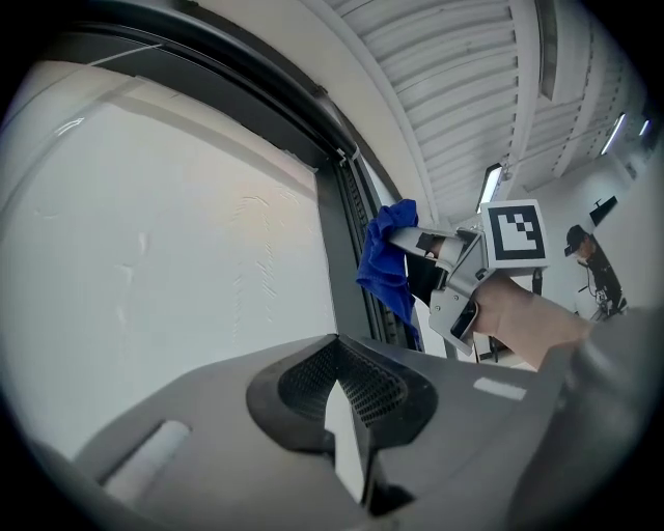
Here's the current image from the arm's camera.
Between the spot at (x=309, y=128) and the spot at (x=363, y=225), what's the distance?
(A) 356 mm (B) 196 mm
B
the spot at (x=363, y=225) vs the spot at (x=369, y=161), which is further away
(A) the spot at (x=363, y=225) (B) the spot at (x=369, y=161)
B
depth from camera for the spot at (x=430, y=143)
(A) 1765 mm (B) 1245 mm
B
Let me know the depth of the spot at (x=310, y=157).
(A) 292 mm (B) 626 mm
A
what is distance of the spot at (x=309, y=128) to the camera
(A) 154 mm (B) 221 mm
B
